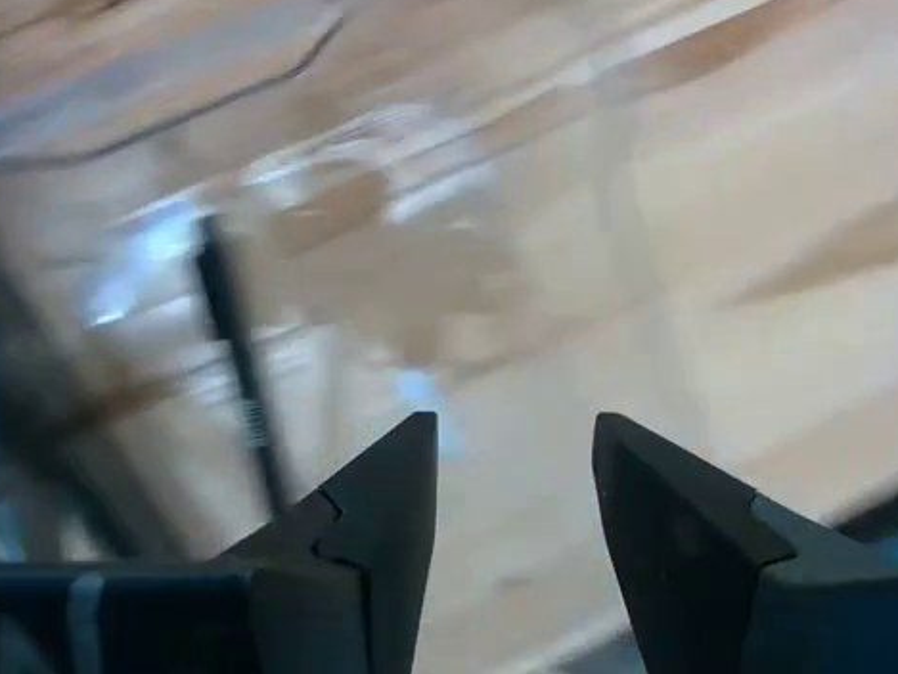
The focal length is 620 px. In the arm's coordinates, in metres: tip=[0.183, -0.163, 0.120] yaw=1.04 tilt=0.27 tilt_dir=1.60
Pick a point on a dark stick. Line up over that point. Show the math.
Dark stick: pixel (242, 378)
Spot straight below the gripper: (417, 317)
Offset right in the image ≈ -0.066 m
Offset up in the image ≈ -0.020 m
Image right, in the arm's axes = (cos(yaw), sin(yaw)) = (cos(1.04), sin(1.04)) = (0.506, 0.862)
Image up, in the arm's axes = (-sin(yaw), cos(yaw)) = (-0.862, 0.506)
Move = offset right × image right + offset up × image up = -0.066 × (0.506, 0.862) + (-0.020) × (-0.862, 0.506) = (-0.016, -0.067) m
Goal = tip + move = (0.183, -0.163) + (-0.016, -0.067) = (0.167, -0.230) m
Distance to move = √((-0.016)² + (-0.067)²) = 0.069 m
Lined up before moving (within 0.02 m)? 0.069 ≥ 0.02, so no
